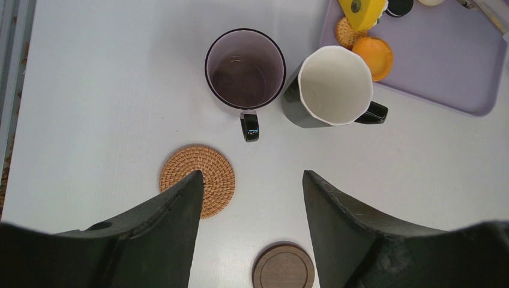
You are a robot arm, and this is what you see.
<question>does the gripper need to shift right to line up with the lilac tray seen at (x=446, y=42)
(Y/N)</question>
<answer>Y.</answer>
<question>I need to know whether the mauve mug seen at (x=244, y=59) is less than 150 mm from the hand's fingertips. (Y/N)</question>
<answer>N.</answer>
<question>what's the forward distance to the lilac tray from the fingertips along the gripper's pointing direction
A rough figure will do. Reply in plain English.</question>
<answer>Still 308 mm.</answer>
<question>whats the distance to the woven coaster seen at (x=193, y=158) from the gripper fingers
A rough figure will do. Reply in plain English.</question>
<answer>The gap is 216 mm.</answer>
<question>Would you say the dark wooden coaster seen at (x=283, y=270) is less than 500 mm from the gripper's fingertips? (Y/N)</question>
<answer>Y.</answer>
